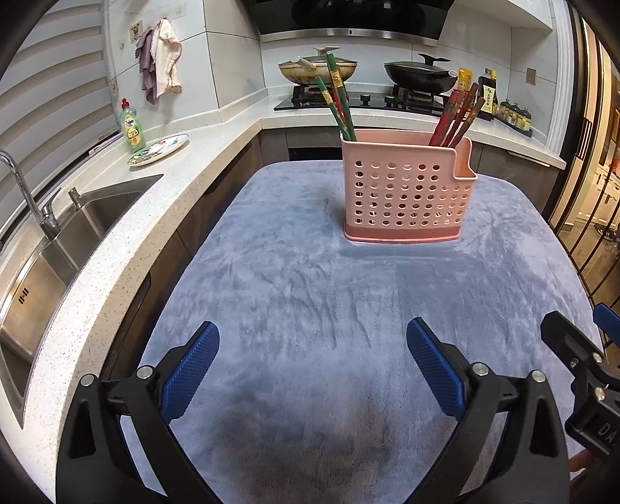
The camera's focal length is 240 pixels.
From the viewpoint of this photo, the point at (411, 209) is 288 millimeters away.
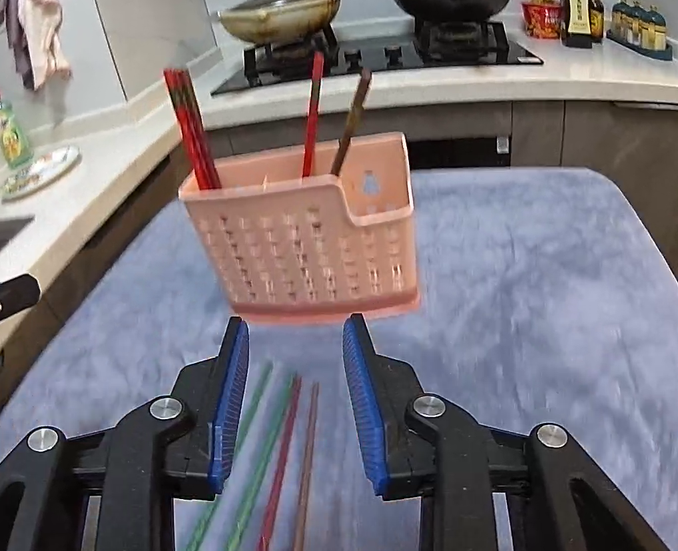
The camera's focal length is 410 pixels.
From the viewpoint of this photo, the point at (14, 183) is 639 millimeters away.
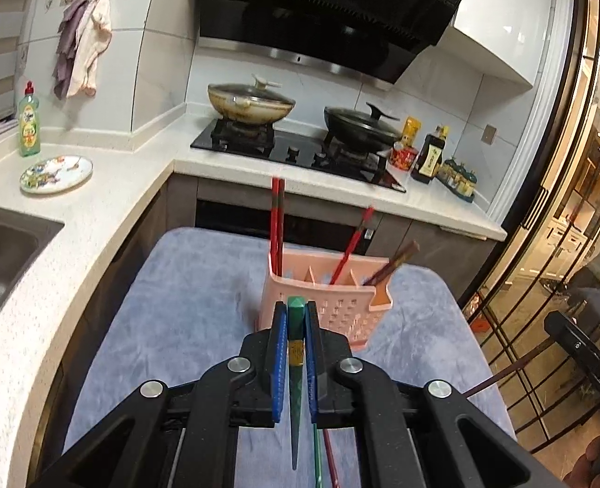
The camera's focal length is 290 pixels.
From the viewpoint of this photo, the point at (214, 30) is 890 millimeters away.
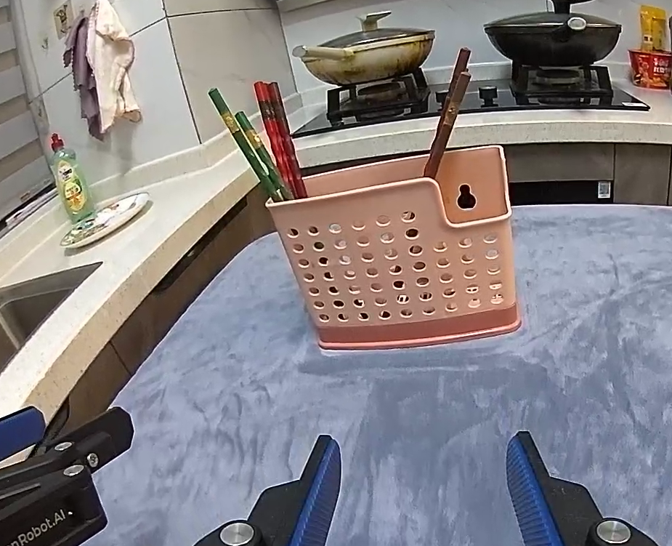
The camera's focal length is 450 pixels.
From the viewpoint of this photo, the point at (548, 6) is 1027 millimeters away.
